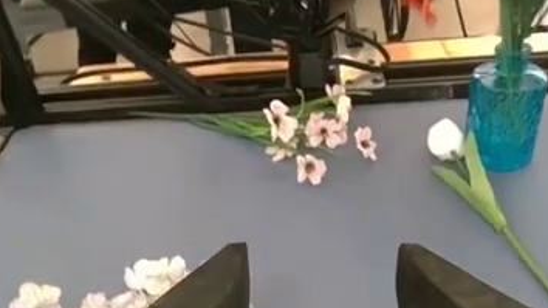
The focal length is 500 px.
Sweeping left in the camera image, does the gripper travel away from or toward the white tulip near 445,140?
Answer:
away from
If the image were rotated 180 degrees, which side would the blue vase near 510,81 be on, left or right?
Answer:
left
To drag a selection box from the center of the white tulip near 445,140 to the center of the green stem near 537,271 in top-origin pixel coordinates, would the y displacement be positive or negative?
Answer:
positive
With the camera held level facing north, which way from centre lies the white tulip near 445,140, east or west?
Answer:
east
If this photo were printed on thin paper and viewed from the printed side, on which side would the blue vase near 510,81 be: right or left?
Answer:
right
